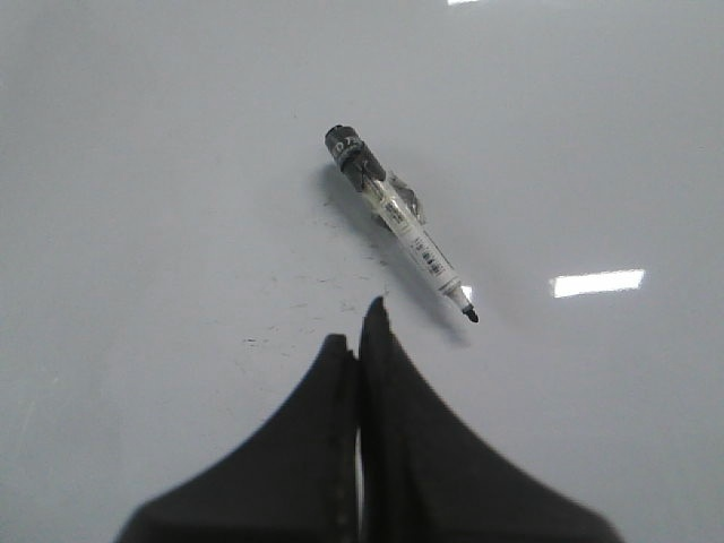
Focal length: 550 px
Measured from the camera, the marker at (398, 222) is 31.4 centimetres away.
Straight-line distance, point (420, 294) to the marker at (398, 222): 4.8 centimetres.
In this image, the depth of point (293, 196) is roughly 35.0 centimetres.
Point (287, 232) is at a depth of 34.5 centimetres.
Straight-line distance, point (293, 196) to point (287, 232): 2.4 centimetres.
